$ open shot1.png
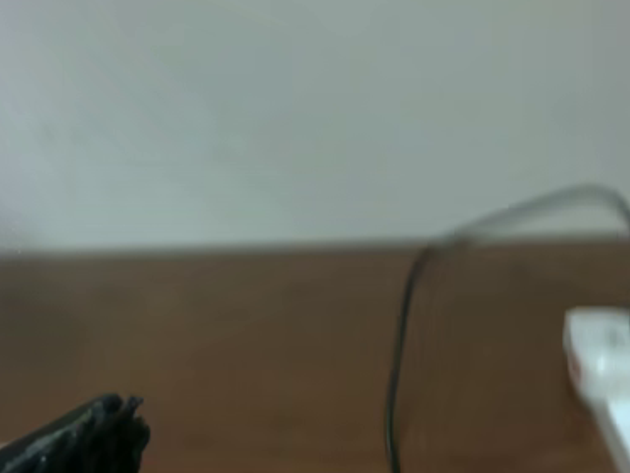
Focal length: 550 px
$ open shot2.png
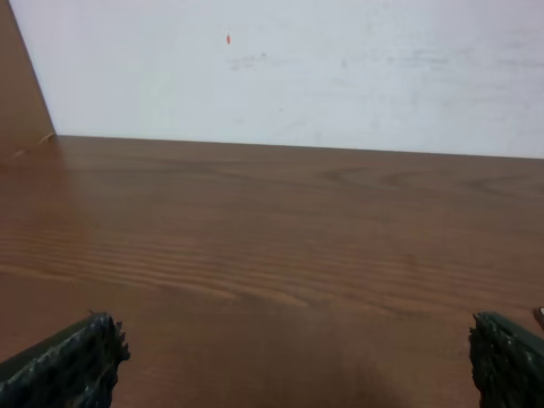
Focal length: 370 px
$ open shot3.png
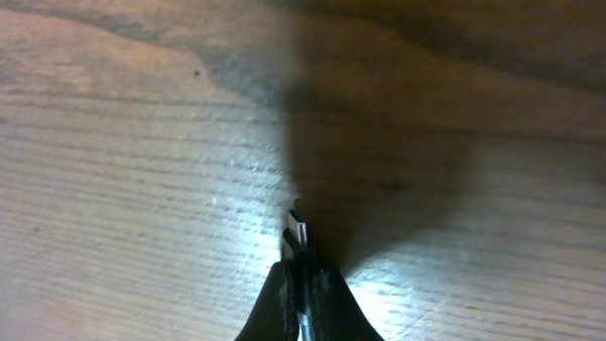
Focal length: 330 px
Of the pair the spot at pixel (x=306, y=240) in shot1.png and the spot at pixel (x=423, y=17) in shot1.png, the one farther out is the spot at pixel (x=306, y=240) in shot1.png.
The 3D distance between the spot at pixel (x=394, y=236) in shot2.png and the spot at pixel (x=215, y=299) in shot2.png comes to 20.2 cm.
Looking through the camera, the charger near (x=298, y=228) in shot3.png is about 9.0 cm away.
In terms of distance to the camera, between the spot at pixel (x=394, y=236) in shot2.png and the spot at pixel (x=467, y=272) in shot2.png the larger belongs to the spot at pixel (x=394, y=236) in shot2.png.
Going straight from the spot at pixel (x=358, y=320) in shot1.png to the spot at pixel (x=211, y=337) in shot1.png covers 13.1 cm.
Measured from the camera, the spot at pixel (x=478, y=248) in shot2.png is 37.4 cm away.
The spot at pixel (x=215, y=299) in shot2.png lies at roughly 32.9 cm from the camera.
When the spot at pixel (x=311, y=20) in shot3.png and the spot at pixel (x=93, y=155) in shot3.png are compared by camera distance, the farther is the spot at pixel (x=93, y=155) in shot3.png.
